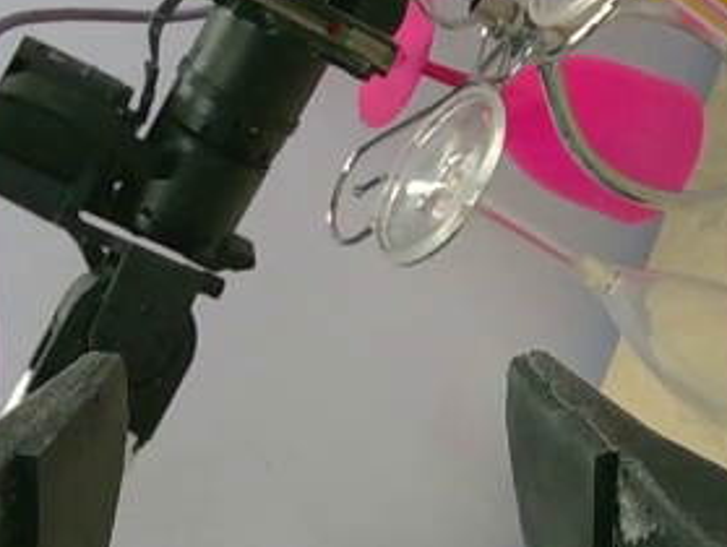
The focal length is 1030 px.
Q1. how much deeper in the frame is the spot at [327, 110] than the spot at [147, 165]
A1. approximately 366 mm

Q2. Which one's further back, the spot at [69, 524] or the spot at [134, 394]?
A2. the spot at [134, 394]

Q3. Does the camera see the spot at [386, 42] at a greater distance than the spot at [493, 144]?
A3. yes

Q4. Distance from the spot at [327, 110] to the spot at [147, 165]?
A4. approximately 380 mm

Q5. distance the spot at [386, 42] and the spot at [69, 524]
A5. approximately 330 mm

